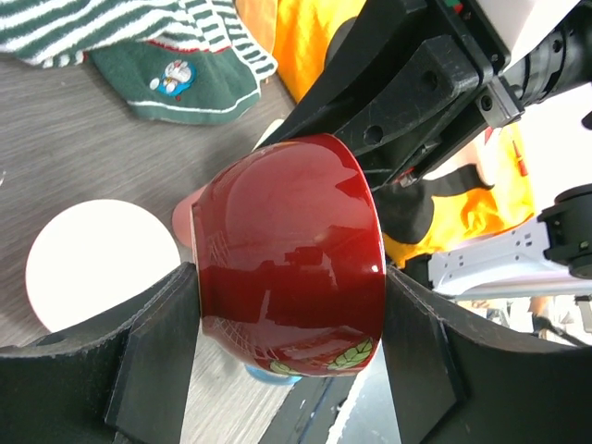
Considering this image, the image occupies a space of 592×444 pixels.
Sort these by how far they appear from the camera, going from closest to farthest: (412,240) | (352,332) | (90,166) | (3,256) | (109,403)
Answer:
(109,403)
(352,332)
(3,256)
(90,166)
(412,240)

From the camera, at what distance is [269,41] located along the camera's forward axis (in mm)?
525

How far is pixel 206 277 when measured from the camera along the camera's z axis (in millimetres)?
136

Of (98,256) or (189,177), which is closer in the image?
(98,256)

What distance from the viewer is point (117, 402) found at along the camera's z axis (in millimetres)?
73

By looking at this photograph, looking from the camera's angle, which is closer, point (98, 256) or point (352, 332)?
point (352, 332)

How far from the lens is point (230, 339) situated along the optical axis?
0.138 meters

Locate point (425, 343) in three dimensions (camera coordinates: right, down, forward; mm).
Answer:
(32, 30, 91)

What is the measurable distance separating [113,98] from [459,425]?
407mm

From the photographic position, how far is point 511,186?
670 mm

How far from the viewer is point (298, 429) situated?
1.573ft

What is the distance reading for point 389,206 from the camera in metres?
0.661

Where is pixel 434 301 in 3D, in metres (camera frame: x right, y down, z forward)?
(0.037, 0.021, 0.099)

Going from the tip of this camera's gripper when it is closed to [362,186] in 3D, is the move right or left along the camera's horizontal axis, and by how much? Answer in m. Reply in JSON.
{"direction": "right", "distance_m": 0.027}

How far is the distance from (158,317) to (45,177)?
0.288 m

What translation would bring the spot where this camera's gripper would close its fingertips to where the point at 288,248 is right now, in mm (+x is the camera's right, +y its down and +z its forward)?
(0, -10, -24)

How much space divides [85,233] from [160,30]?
203mm

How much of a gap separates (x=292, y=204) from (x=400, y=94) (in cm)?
6.4

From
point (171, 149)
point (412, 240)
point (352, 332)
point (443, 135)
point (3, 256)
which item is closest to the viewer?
point (352, 332)

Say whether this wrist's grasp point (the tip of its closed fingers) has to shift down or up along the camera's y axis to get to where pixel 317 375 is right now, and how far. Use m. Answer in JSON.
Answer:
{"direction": "down", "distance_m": 0.041}

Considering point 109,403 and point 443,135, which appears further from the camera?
point 443,135

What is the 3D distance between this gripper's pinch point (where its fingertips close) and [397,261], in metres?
0.606

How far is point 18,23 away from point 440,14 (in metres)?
0.324

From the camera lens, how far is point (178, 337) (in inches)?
4.42

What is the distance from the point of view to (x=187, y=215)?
0.372m

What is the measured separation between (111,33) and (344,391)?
551 mm

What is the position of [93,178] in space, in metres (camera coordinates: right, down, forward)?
(-0.192, -0.043, 0.340)
